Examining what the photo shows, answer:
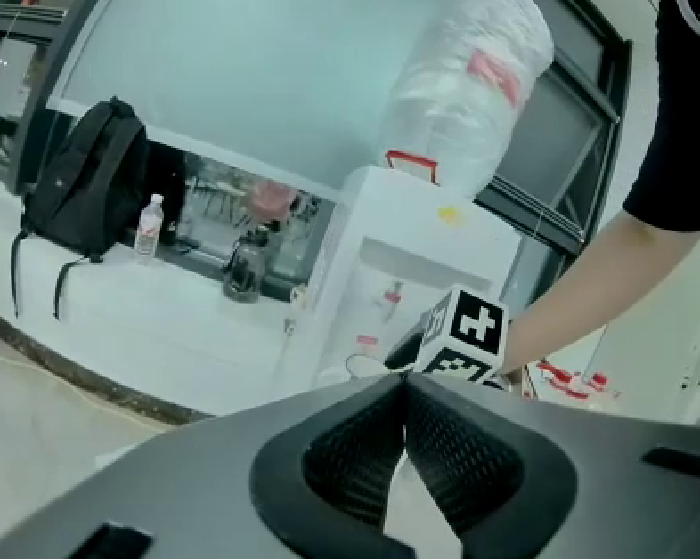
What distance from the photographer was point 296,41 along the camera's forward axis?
0.835m

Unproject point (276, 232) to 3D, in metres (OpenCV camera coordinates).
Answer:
(-0.316, -0.197, 1.146)

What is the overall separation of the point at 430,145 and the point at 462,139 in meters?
0.060

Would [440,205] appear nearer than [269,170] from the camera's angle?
Yes

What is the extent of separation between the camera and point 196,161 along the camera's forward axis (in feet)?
3.202

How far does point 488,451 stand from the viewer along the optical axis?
0.213 ft

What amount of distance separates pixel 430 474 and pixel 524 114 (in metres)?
1.586

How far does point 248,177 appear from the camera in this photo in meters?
1.031

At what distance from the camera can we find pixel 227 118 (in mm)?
912

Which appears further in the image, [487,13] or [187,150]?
[187,150]

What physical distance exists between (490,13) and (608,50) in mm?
2004

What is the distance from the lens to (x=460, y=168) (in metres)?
0.435

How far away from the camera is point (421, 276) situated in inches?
18.04

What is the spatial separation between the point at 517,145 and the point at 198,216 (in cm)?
156.2

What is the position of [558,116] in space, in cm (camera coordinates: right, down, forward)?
(115.6, -91.6, 105.7)

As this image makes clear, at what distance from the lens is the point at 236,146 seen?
952 mm

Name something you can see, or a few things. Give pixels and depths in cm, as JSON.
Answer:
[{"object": "big bottle", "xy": [463, 77], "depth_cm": 37.2}]
